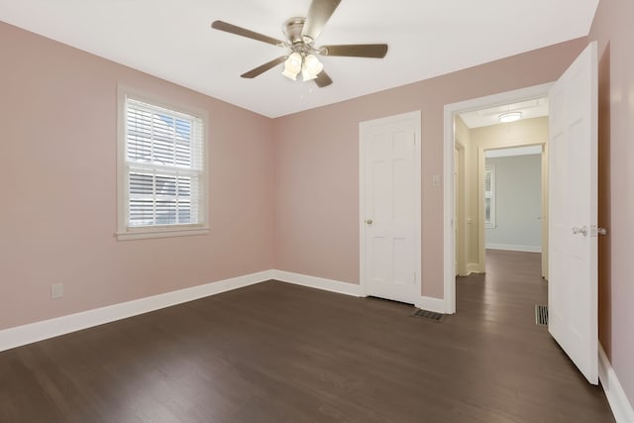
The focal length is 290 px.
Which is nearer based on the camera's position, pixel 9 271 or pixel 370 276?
pixel 9 271

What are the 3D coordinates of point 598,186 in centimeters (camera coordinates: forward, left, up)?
(210, -203, 18)

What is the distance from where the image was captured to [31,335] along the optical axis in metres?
2.47

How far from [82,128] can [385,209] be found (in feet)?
10.9

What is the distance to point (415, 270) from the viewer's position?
11.3ft

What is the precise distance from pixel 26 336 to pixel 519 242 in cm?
987

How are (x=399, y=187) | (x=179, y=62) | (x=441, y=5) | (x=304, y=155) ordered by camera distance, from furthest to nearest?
(x=304, y=155) > (x=399, y=187) > (x=179, y=62) > (x=441, y=5)

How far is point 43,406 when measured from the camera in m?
1.68

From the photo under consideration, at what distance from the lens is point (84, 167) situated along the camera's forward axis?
9.12 ft

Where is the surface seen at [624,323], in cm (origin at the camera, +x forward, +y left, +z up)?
(162, -170, -62)

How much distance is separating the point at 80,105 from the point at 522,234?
31.8 ft

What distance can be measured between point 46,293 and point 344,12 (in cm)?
344

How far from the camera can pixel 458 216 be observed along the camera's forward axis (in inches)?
197

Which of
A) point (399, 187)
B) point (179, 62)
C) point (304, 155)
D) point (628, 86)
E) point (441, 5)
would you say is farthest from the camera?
point (304, 155)

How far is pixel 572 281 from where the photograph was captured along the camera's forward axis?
214 centimetres

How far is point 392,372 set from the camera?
2.03 m

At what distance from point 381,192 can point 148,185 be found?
9.05 feet

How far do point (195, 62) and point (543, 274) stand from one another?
19.0 ft

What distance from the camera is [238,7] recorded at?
2.17m

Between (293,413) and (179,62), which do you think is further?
(179,62)

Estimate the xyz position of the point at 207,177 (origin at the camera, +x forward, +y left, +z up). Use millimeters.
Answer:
(3846, 1444, 444)

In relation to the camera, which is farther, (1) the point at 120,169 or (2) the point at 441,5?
(1) the point at 120,169

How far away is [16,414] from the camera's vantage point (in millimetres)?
1606
